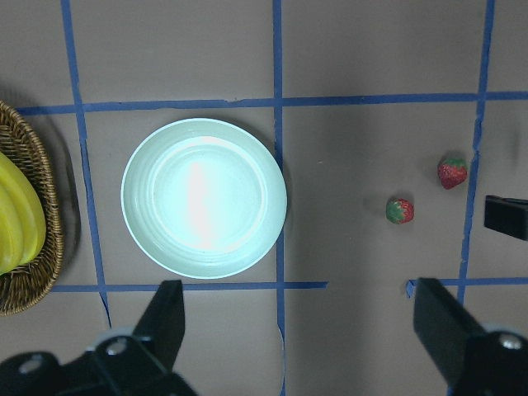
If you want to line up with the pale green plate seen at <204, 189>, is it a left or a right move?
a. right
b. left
b
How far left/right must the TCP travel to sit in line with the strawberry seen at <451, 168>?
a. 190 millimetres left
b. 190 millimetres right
b
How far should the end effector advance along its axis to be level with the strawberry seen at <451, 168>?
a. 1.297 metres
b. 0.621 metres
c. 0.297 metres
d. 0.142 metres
c
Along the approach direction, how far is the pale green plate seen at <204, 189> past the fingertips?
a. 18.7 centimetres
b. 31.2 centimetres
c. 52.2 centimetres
b
